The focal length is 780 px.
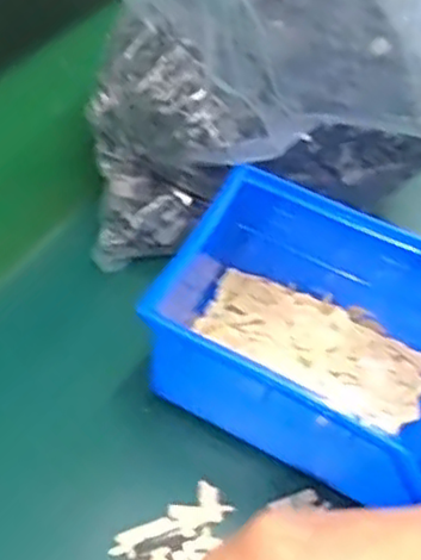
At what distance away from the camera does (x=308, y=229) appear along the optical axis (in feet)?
1.26

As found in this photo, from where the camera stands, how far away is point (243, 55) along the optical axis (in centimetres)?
40.4

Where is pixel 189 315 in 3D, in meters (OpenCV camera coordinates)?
(-0.011, 0.017, 0.402)

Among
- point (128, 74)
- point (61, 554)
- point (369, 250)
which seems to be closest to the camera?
point (61, 554)

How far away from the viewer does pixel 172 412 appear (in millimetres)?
375

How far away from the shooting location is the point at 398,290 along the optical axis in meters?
0.39

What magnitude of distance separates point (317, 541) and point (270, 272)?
0.584 ft

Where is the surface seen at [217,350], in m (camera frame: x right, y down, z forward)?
(0.003, 0.027, 0.316)

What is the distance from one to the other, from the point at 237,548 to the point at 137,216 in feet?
0.64

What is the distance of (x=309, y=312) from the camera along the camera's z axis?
0.41 metres

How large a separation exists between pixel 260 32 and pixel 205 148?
0.269 feet

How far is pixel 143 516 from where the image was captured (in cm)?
35.1

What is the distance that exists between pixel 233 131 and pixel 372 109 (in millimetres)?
72

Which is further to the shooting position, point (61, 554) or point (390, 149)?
point (390, 149)

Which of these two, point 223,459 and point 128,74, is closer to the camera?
point 223,459

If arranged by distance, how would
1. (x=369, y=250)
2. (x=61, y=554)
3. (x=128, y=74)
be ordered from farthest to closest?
(x=128, y=74)
(x=369, y=250)
(x=61, y=554)

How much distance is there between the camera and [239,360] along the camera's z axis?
31.5 cm

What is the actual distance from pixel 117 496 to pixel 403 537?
0.14m

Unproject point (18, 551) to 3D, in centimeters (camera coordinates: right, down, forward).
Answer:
(-8.0, 11.1, 33.9)

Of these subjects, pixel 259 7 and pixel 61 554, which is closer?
pixel 61 554

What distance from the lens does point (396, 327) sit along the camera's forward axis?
0.40 meters

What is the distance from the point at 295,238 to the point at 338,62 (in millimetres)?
98

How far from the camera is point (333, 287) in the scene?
0.41 metres
